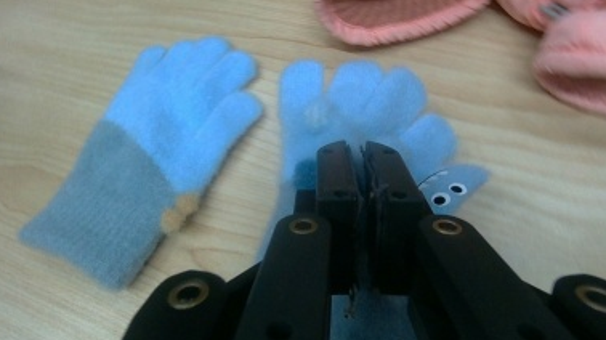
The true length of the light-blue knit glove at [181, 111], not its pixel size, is 130 millimeters.
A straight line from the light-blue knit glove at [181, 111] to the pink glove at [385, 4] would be 116 millimeters long.
